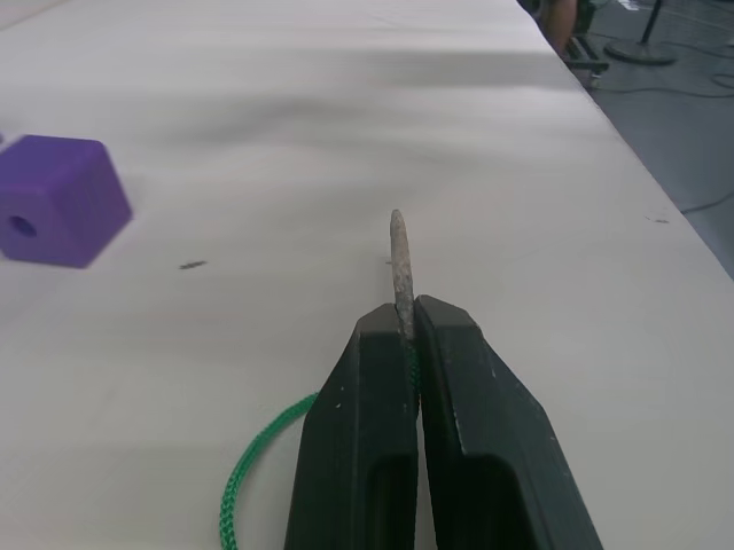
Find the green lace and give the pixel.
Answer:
(398, 257)

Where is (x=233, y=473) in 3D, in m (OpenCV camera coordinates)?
(-0.027, 0.040, 0.091)

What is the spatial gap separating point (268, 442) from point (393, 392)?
0.044 meters

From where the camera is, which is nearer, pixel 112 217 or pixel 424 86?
pixel 112 217

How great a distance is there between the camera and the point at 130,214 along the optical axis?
0.156 metres

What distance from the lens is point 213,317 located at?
0.124 m

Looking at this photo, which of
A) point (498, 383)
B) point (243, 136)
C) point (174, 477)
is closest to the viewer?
point (498, 383)

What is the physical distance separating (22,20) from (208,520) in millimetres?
436

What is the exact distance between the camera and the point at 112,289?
0.133 m

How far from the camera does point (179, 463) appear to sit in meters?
0.093

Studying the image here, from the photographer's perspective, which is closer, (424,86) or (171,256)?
(171,256)

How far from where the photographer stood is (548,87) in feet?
0.830

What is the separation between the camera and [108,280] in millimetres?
136

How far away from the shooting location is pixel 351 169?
182mm

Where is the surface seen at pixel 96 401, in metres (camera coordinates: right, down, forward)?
(-0.063, 0.030, 0.104)

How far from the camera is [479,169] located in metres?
0.185

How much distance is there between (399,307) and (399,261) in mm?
15

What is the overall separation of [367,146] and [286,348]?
0.114m
